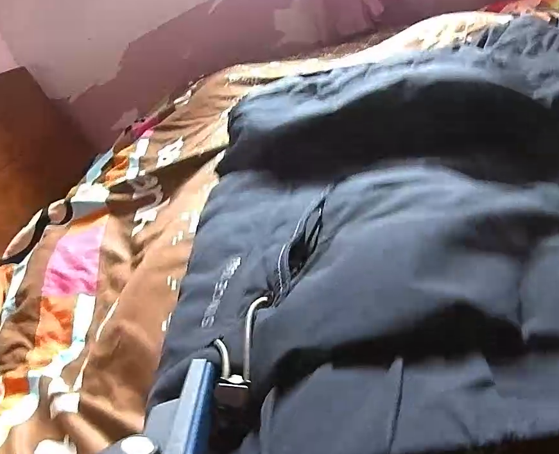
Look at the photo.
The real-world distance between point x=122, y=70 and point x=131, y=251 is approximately 1065 mm.
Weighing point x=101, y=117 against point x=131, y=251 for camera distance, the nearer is point x=131, y=251.
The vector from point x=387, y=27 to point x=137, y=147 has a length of 874 mm.
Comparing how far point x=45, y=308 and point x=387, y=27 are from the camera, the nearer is point x=45, y=308.
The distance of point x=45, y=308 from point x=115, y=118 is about 1123 mm.
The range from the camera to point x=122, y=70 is 1332 mm.
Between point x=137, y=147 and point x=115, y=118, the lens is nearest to point x=137, y=147.
